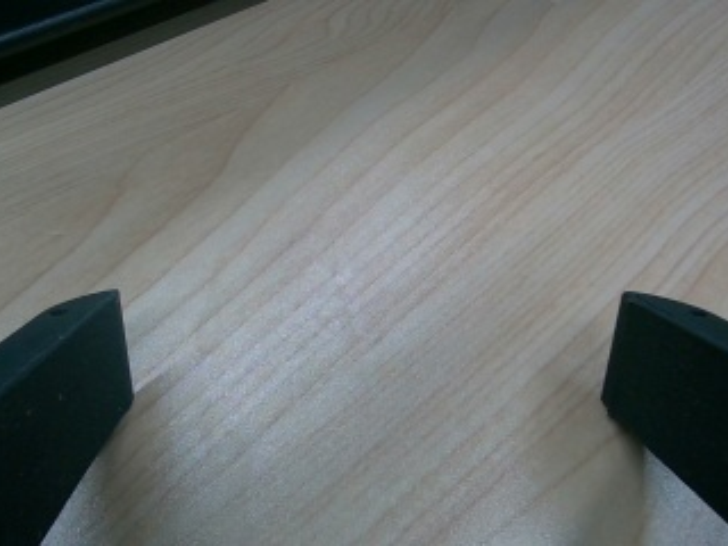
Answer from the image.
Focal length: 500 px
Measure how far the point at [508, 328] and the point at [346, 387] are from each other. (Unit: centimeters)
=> Around 4.4 centimeters
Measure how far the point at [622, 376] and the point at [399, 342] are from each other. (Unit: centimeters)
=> Around 4.8 centimeters
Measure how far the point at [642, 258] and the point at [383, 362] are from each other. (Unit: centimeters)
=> Around 8.2 centimeters
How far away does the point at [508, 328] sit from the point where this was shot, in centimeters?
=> Around 12.6 centimeters
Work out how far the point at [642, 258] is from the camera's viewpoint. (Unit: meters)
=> Around 0.144 meters
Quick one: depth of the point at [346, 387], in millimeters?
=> Around 113 millimeters
